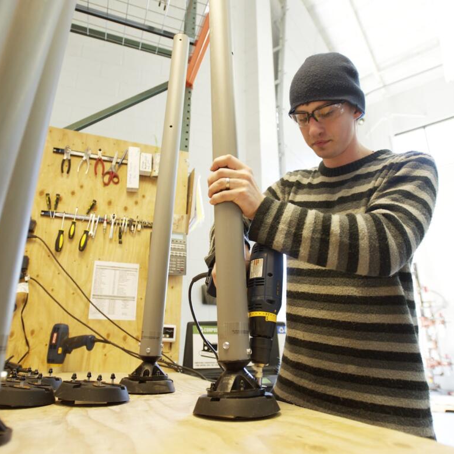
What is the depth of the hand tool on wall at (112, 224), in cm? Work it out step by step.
Edge pixels: (114, 213), (110, 238)
Physical span parallel to the image plane ≈ 12.2 cm
Span in the image = √((114 − 110)² + (238 − 213)²) = 25 px
Focal length ≈ 320 px
Depth = focal length × physical span ÷ span in the image = 320 × 12.2 ÷ 25 = 156.2 cm
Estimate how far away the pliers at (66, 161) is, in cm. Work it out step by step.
Edge pixels: (67, 146), (65, 173)
Physical span parallel to the image plane ≈ 13.3 cm
Span in the image = √((67 − 65)² + (173 − 146)²) = 27 px
Depth = focal length × physical span ÷ span in the image = 320 × 13.3 ÷ 27 = 157.6 cm
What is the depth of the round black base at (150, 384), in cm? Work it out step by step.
Edge pixels: (120, 383), (173, 384)
Physical span parallel to the image plane ≈ 11.0 cm
Span in the image = √((173 − 120)² + (384 − 383)²) = 53 px
Depth = focal length × physical span ÷ span in the image = 320 × 11.0 ÷ 53 = 66.4 cm
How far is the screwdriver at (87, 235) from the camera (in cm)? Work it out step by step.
Edge pixels: (92, 214), (80, 251)
Physical span parallel to the image plane ≈ 18.3 cm
Span in the image = √((92 − 80)² + (251 − 214)²) = 39 px
Depth = focal length × physical span ÷ span in the image = 320 × 18.3 ÷ 39 = 150.2 cm
